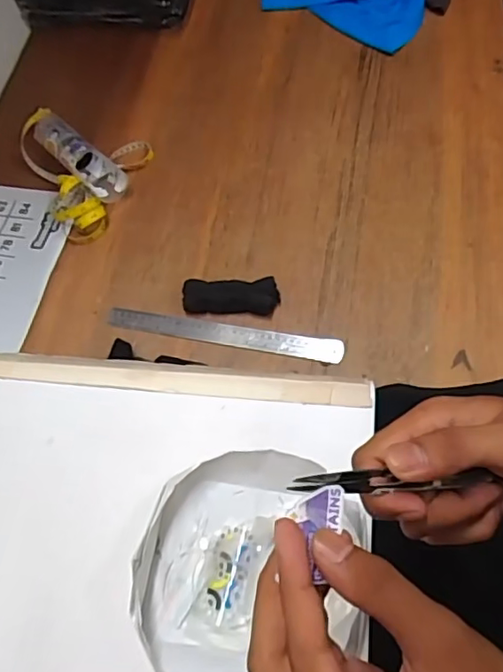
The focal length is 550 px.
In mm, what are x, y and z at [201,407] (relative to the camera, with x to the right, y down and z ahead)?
(-44, 64, 562)

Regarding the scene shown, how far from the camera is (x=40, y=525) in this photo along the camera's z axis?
1.793 feet

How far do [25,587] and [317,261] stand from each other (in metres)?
0.501

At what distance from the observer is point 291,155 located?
2.878 ft

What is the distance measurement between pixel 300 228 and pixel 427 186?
20.8 cm

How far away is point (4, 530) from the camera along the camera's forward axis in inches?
21.57

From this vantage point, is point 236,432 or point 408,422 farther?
point 236,432

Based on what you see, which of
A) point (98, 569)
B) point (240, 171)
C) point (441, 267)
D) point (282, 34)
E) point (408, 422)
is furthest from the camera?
point (282, 34)

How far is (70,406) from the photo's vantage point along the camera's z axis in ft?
1.898

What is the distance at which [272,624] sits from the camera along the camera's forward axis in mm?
238

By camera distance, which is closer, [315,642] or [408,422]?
[315,642]

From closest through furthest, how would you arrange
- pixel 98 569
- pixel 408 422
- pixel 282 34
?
pixel 408 422 < pixel 98 569 < pixel 282 34

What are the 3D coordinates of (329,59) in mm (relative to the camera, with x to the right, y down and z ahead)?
(145, -505, 944)

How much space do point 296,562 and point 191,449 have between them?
0.329m

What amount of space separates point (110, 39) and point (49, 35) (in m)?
0.135

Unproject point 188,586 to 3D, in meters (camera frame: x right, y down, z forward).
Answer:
(-0.047, 0.203, 0.498)

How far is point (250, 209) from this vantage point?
0.845 m

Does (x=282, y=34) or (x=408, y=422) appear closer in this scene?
(x=408, y=422)

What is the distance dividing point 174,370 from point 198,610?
0.215 m

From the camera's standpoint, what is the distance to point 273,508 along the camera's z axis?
1.682ft

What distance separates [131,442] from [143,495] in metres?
0.049

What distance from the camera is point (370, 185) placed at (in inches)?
32.52

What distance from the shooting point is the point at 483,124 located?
85.2 centimetres
